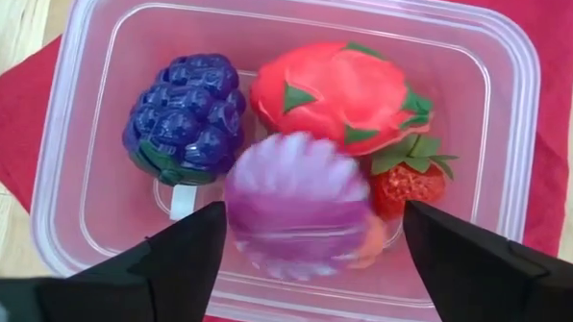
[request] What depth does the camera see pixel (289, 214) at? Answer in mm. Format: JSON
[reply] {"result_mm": 103}
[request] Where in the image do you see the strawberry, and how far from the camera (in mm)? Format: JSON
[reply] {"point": [412, 178], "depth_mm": 128}
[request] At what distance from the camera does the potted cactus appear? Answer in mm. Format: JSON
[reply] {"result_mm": null}
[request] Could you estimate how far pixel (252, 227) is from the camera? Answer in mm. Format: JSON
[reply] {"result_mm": 105}
